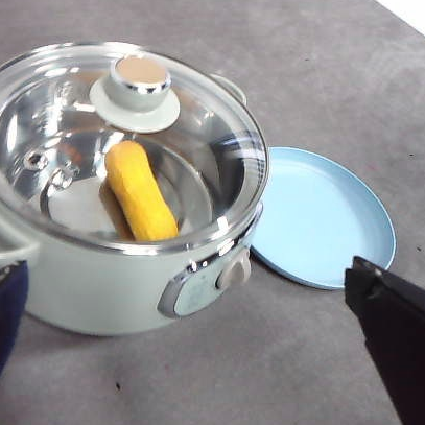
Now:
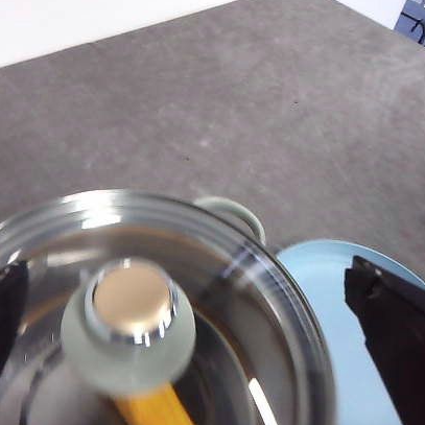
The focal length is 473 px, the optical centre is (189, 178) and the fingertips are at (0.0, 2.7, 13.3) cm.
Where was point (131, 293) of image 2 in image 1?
[141, 71]
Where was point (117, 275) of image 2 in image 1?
[134, 60]
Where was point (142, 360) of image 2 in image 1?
[139, 115]
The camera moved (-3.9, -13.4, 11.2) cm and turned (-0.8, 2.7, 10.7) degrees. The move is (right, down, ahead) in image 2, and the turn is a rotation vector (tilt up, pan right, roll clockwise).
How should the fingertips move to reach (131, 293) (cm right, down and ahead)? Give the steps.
In image 1: (141, 71)
Lens distortion: small
With the camera's turn undone = (141, 71) rotated by (0.8, -2.7, -10.7) degrees = (98, 76)
Shift in y = 76 - 293 = -217 px
Pixels from centre = 76 - 178 = -102 px
Depth = (focal length * move down - pixels from centre * move ahead) / shift = (473 * (-13.4) - (-102) * 11.2) / (-217) = (-6338.2 - (-1142.4)) / (-217) = -5195.8 / (-217) = 23.9 cm
Right of the camera = (x - centre x) * depth / focal length = (131 - 189) * 23.9 / 473 = -2.9 cm
Down from the camera = (y - centre y) * depth / focal length = (293 - 178) * 23.9 / 473 = 5.8 cm
Offset = (right, down, depth) - fingertips = (-2.9, 5.8, 23.9) - (0.0, 2.7, 13.3) = (-2.9, 3.1, 10.6) cm
Between the fingers? no
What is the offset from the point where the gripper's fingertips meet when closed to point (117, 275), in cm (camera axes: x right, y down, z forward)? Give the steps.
In image 1: (134, 60)
Lens distortion: small
With the camera's turn undone = (134, 60) rotated by (0.8, -2.7, -10.7) degrees = (89, 67)
Shift in y = 67 - 275 = -208 px
Pixels from centre = 67 - 178 = -111 px
Depth = (focal length * move down - pixels from centre * move ahead) / shift = (473 * (-13.4) - (-111) * 11.2) / (-208) = (-6338.2 - (-1243.2)) / (-208) = -5095 / (-208) = 24.5 cm
Right of the camera = (x - centre x) * depth / focal length = (117 - 189) * 24.5 / 473 = -3.7 cm
Down from the camera = (y - centre y) * depth / focal length = (275 - 178) * 24.5 / 473 = 5.0 cm
Offset = (right, down, depth) - fingertips = (-3.7, 5.0, 24.5) - (0.0, 2.7, 13.3) = (-3.7, 2.3, 11.2) cm
Between the fingers? no
